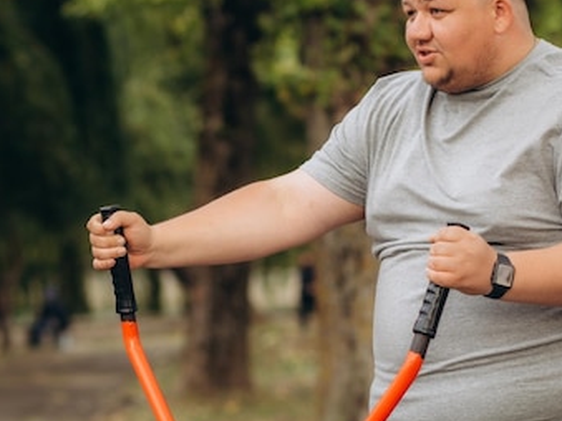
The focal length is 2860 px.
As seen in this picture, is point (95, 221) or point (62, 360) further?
point (62, 360)

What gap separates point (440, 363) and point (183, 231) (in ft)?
2.39

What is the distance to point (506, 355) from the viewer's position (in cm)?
528

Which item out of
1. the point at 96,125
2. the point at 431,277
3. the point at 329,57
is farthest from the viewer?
the point at 96,125

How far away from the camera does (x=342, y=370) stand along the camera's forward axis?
17000mm

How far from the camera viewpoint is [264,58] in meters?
24.6

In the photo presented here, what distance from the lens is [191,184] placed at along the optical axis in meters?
45.3

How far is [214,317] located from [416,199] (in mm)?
23479

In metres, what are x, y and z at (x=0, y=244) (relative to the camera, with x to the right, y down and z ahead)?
(-4.21, 0.51, 43.05)

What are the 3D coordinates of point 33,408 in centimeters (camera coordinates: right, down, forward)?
(-254, 204, 2947)

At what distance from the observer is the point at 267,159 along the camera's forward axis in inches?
1646

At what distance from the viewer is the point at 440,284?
15.6 feet

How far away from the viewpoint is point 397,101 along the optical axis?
18.8 ft

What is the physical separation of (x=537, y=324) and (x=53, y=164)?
1105 inches

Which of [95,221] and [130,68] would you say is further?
[130,68]

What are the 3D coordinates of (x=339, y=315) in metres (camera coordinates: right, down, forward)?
(0.35, 0.64, 17.37)

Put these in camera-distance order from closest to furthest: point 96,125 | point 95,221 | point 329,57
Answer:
point 95,221, point 329,57, point 96,125

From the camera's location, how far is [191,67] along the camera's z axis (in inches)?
1603

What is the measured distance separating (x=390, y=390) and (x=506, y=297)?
0.26m

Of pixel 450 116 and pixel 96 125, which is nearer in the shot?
pixel 450 116

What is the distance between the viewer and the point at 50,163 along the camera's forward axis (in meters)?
33.0

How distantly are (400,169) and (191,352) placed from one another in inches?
923

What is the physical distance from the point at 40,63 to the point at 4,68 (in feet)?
3.75
